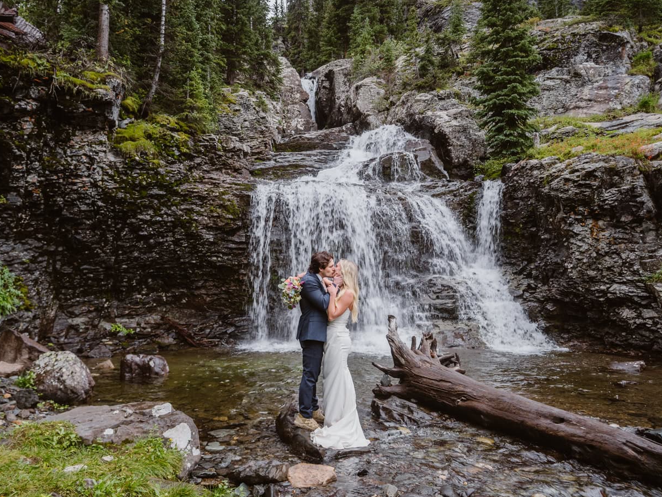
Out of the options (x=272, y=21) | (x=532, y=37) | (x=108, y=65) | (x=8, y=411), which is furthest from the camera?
(x=272, y=21)

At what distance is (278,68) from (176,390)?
109ft

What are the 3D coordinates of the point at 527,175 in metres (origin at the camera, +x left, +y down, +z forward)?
(-7.83, -2.94, 15.14)

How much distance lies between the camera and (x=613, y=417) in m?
6.37

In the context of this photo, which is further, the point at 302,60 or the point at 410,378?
the point at 302,60

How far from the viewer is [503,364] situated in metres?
10.0

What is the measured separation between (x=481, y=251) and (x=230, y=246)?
1056cm

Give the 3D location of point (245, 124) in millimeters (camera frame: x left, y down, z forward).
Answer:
(6385, -9197, 25823)

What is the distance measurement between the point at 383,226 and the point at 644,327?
8749 mm

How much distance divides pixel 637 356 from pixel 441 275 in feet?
19.8

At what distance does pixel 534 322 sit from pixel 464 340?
9.95 ft

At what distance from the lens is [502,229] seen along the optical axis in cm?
1554

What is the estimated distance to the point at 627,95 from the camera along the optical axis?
2290 centimetres

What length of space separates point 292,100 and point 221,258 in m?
28.8

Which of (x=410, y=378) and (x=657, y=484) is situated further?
(x=410, y=378)

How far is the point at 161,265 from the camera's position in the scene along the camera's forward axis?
41.4 feet

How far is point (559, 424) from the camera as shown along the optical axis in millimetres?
4955

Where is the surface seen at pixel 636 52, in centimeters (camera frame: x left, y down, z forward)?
(-2007, -1297, 2546)

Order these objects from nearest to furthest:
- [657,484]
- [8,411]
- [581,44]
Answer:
[657,484], [8,411], [581,44]

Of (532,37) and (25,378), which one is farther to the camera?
(532,37)

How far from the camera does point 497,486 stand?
4.09 m

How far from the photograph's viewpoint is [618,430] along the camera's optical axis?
462 centimetres

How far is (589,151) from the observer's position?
14.0 metres
